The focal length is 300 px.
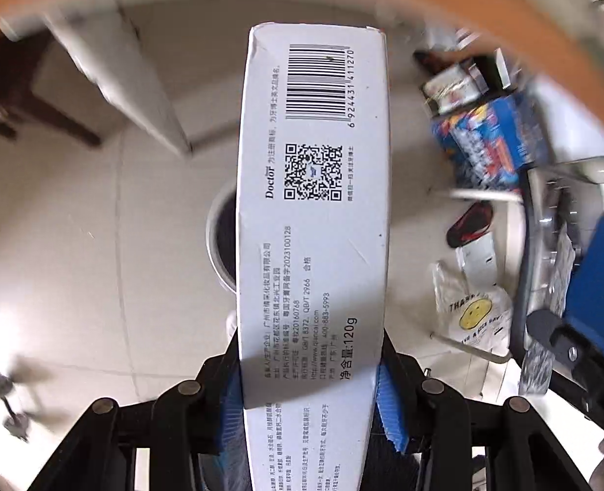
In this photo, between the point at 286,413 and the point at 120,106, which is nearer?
the point at 286,413

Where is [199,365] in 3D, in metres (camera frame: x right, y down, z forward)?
(-0.297, 0.343, 0.784)

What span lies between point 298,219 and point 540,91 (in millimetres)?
1201

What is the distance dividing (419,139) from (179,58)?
0.776 metres

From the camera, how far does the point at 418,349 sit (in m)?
0.921

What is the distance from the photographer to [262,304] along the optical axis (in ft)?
0.290

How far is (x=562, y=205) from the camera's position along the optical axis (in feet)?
1.502

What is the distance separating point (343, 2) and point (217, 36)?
0.449 m

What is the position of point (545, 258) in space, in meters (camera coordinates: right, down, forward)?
(0.495, 0.024, 0.461)

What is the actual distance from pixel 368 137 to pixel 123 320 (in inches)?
34.28

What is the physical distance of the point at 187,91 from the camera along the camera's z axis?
0.717 m

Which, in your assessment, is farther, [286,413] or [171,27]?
[171,27]

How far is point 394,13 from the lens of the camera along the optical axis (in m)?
0.802

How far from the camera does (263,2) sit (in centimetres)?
72.5

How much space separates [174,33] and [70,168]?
0.508 metres

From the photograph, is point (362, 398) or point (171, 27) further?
point (171, 27)

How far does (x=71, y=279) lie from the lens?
27.08 inches

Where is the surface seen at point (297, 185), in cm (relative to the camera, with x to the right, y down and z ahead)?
(-0.1, -1.7, 8.6)

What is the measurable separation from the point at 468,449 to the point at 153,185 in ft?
2.720

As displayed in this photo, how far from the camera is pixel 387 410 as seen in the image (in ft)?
0.255

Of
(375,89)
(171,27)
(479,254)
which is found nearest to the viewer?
(375,89)

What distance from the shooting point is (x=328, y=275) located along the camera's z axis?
0.287ft

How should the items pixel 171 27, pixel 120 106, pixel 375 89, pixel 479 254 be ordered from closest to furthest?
1. pixel 375 89
2. pixel 120 106
3. pixel 171 27
4. pixel 479 254
